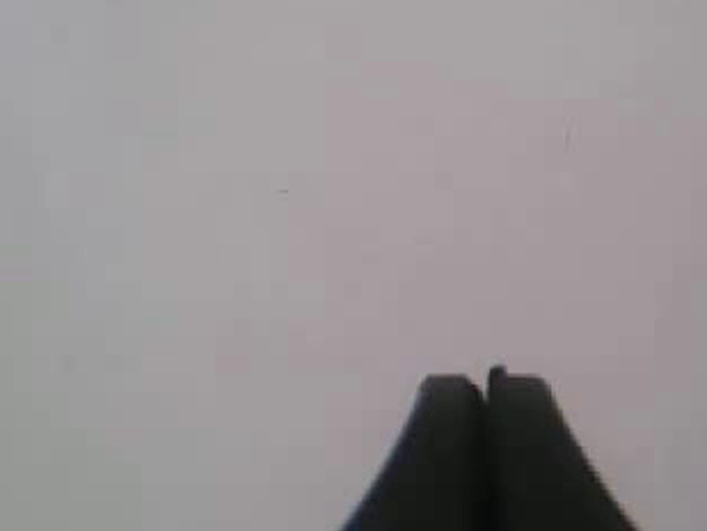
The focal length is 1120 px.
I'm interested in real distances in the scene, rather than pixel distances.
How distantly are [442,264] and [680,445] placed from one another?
3.13 inches

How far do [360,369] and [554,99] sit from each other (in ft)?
0.399

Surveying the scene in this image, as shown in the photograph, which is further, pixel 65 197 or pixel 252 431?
pixel 65 197

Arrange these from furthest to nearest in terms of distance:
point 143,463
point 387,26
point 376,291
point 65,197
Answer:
point 387,26, point 65,197, point 376,291, point 143,463

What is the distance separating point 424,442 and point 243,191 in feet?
0.764

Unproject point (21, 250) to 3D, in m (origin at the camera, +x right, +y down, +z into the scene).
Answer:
(-0.088, -0.005, 0.316)

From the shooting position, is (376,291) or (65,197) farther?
(65,197)

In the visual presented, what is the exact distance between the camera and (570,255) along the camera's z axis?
304mm

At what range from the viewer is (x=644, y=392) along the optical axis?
0.888 feet

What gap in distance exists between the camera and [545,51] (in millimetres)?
368

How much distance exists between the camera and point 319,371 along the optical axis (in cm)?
28.1

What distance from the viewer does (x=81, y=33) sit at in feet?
1.267

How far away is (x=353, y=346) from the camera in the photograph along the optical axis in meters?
0.286

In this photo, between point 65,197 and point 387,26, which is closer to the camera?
point 65,197

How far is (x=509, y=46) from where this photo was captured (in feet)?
1.217

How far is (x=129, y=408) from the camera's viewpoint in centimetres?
27.7

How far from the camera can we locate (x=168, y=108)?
1.168 feet

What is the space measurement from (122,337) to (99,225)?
4.3 cm

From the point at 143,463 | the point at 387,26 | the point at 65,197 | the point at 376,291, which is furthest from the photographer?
the point at 387,26

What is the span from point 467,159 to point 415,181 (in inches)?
0.74

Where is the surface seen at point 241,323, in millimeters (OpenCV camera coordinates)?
(-28, 15, 293)

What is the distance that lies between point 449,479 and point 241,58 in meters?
0.295

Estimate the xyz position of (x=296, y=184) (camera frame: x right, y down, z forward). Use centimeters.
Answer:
(-1.7, -2.4, 32.9)
